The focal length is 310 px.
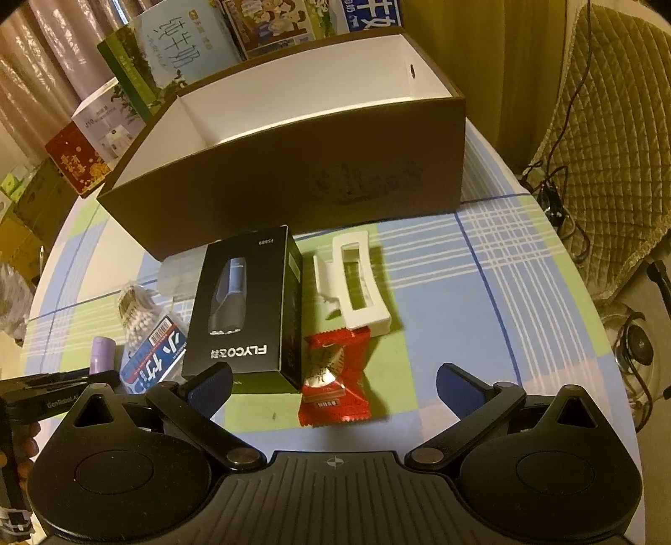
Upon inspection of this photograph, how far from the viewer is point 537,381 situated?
18.2cm

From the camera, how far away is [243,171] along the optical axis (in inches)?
9.01

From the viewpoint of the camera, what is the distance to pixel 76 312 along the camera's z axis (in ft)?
1.12

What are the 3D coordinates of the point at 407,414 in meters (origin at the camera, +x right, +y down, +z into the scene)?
(0.050, 0.084, 0.197)

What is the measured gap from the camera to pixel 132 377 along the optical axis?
0.23m

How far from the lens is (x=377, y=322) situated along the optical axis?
211mm

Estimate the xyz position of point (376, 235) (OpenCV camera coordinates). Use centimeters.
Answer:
(3.8, -5.0, 28.1)

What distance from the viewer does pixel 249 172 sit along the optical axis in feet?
0.75

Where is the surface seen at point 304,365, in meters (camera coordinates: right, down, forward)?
(-0.021, 0.054, 0.220)

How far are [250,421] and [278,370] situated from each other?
2.52 inches

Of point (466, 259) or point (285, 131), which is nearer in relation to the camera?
point (285, 131)

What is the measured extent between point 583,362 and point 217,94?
53.4 cm

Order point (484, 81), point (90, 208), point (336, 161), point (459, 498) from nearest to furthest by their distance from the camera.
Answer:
point (459, 498) → point (336, 161) → point (90, 208) → point (484, 81)

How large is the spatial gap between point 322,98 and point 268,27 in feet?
0.59

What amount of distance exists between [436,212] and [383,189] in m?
0.06

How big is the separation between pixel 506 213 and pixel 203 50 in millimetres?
494

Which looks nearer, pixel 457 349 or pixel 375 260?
pixel 457 349

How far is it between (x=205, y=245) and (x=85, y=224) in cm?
40.0

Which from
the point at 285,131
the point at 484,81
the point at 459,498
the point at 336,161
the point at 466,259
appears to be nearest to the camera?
the point at 459,498

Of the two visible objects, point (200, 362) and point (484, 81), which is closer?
point (200, 362)

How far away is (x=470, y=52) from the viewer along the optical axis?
1.624 feet

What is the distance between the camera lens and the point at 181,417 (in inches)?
2.71

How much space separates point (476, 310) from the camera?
0.730 ft
